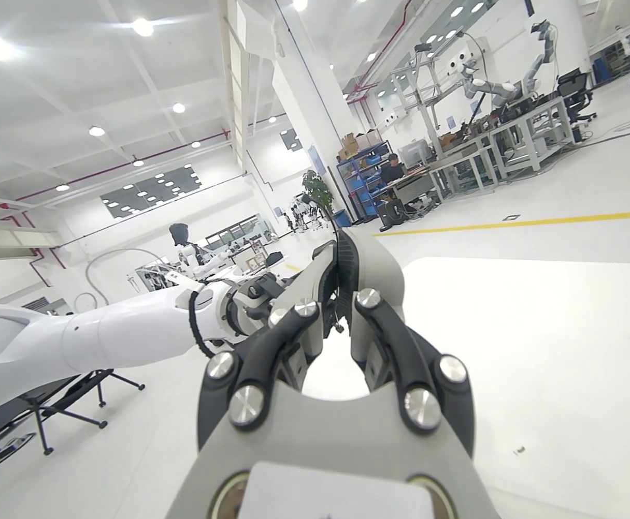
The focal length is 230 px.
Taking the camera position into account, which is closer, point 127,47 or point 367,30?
point 127,47

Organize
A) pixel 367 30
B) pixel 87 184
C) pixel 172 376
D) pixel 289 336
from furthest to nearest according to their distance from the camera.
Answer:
pixel 87 184
pixel 367 30
pixel 172 376
pixel 289 336

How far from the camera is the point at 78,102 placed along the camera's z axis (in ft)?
14.108

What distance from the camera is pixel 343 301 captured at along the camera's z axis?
115mm

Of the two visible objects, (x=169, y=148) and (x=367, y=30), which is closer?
(x=367, y=30)

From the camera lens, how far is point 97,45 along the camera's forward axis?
141.54 inches

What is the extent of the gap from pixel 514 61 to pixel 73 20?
699.1 centimetres

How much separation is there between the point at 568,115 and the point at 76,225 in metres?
9.992

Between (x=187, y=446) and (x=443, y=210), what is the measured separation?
3769mm

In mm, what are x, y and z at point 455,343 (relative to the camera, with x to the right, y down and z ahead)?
(246, 145, 389)

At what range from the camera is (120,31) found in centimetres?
355.3

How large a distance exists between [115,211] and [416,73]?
24.854 feet

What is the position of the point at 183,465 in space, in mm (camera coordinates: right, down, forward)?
(-746, 1188, 1515)

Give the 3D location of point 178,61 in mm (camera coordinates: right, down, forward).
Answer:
(-2536, -3747, 4342)

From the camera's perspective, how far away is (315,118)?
4.039 meters

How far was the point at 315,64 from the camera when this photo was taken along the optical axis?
12.751 feet

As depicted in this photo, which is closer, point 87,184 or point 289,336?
point 289,336

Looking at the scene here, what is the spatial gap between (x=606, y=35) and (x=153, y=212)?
10259mm

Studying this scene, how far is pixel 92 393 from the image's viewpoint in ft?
11.419

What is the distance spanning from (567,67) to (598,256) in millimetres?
4971

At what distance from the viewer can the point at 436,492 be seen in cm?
4.8

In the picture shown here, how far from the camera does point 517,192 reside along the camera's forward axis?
249.7 cm

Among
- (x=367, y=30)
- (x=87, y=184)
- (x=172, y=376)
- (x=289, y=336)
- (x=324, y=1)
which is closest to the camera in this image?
(x=289, y=336)
